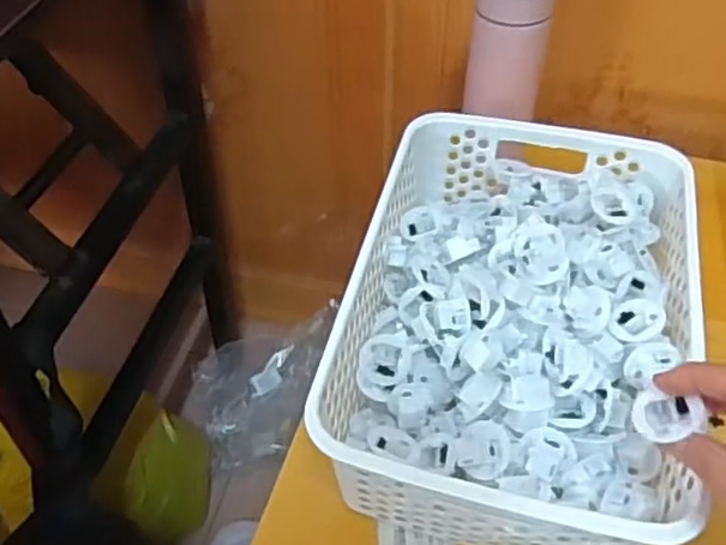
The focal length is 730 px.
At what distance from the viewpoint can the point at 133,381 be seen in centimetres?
76.8

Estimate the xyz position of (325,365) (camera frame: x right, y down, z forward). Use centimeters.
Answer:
(-2.4, 5.3, 42.3)

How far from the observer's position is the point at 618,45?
703 mm

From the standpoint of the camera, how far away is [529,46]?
2.012ft

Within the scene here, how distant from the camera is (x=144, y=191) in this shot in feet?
2.328

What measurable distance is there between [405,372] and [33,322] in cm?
30.8

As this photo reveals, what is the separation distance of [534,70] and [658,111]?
0.180 meters

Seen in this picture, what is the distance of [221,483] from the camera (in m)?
1.008

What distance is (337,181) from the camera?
923 millimetres

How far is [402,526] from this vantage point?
0.476 metres

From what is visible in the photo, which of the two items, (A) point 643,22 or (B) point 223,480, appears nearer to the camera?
(A) point 643,22

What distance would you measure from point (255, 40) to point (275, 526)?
0.539 meters

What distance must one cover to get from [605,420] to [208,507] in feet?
2.290

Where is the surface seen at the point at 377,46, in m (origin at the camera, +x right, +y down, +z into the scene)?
(0.011, -0.241, 0.763)

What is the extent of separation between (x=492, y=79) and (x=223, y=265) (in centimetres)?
47.9

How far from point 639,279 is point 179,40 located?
1.686 feet

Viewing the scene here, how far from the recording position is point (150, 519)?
0.891 m

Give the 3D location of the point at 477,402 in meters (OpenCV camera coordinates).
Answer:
(0.065, 0.076, 0.443)

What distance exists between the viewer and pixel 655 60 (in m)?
0.705
